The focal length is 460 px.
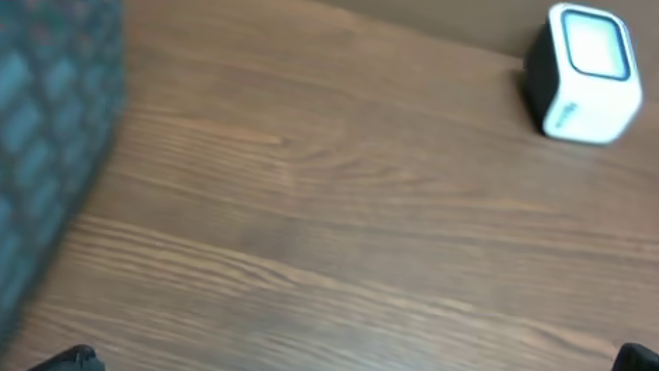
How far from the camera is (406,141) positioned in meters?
0.43

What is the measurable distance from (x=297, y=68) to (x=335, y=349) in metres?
0.30

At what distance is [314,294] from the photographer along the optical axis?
30.2cm

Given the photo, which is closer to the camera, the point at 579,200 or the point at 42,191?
the point at 42,191

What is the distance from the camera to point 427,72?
51.1 cm

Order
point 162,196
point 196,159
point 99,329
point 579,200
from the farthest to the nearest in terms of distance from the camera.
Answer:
1. point 579,200
2. point 196,159
3. point 162,196
4. point 99,329

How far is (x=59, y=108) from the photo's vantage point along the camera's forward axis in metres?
0.23

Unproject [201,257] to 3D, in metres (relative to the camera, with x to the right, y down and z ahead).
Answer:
(-0.085, 0.049, 0.306)

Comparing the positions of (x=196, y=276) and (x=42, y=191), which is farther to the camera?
(x=196, y=276)

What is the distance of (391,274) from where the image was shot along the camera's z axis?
32.3 cm

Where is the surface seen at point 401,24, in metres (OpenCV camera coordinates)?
(0.089, -0.199, 0.575)

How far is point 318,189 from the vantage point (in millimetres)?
367

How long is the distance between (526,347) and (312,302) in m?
0.15

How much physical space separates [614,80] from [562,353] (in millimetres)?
285

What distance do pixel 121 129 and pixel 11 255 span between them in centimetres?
18.0

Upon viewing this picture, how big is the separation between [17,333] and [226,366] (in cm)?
11.7

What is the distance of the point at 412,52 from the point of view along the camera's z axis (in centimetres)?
53.3

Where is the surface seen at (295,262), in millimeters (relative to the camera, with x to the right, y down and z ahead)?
(-23, 54, 317)

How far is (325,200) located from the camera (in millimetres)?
360

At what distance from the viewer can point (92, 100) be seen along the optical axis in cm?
26.5

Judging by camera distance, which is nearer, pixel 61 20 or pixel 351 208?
pixel 61 20

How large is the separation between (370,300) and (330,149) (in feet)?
0.48

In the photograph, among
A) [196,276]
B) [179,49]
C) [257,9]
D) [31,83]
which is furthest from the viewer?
[257,9]
